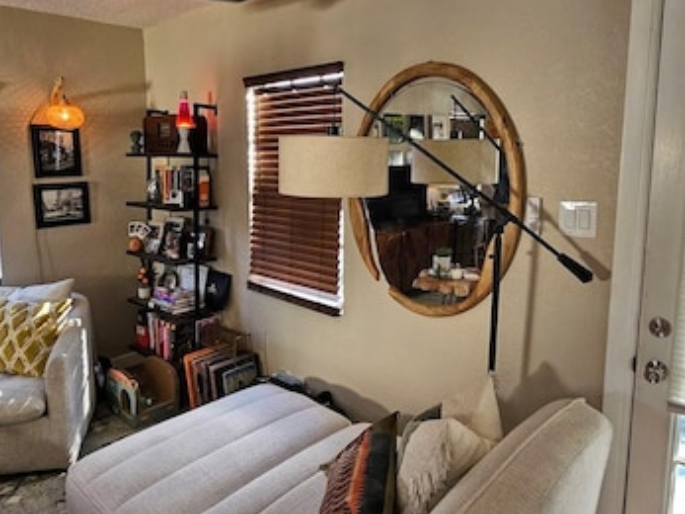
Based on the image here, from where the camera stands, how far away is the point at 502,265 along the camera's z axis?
203 centimetres

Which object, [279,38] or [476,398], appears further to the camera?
[279,38]

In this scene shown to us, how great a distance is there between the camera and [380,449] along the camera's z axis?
4.67 ft

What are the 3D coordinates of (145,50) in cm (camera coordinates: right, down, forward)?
(-142, -149, 364)

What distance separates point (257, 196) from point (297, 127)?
1.70 feet

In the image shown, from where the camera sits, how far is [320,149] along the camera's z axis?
5.44 ft

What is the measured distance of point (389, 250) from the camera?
7.90 feet

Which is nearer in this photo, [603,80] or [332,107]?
[603,80]

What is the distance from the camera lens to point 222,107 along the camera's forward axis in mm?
3140

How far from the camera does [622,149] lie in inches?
66.6

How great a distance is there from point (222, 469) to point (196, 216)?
1601 millimetres

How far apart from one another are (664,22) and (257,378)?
2585mm

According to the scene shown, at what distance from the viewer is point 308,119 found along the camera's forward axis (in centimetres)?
271

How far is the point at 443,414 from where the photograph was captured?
5.58ft

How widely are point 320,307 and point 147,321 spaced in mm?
1355

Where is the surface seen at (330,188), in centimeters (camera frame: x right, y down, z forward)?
(-4, -22, 168)

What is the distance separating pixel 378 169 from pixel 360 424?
1.29 meters

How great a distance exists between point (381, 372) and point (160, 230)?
1830 millimetres

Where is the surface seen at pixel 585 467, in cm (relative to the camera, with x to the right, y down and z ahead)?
(62, 53, 139)

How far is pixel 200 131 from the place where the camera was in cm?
310

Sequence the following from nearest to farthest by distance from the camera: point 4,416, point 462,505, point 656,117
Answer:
point 462,505, point 656,117, point 4,416

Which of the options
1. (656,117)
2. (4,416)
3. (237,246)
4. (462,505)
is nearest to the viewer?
(462,505)

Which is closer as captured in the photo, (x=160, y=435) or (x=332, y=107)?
(x=160, y=435)
